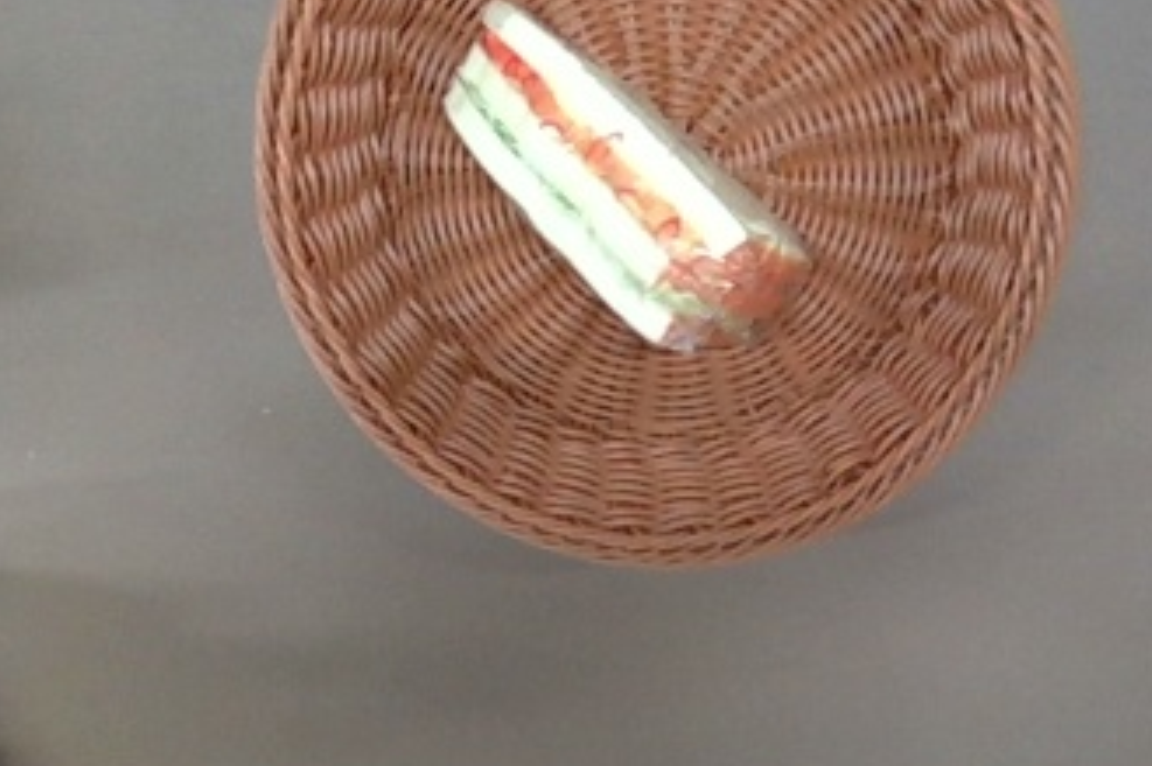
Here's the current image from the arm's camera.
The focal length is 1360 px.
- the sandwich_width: 0.054m.
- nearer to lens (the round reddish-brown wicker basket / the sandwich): The sandwich.
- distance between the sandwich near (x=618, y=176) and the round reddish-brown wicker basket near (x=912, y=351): 0.153m.
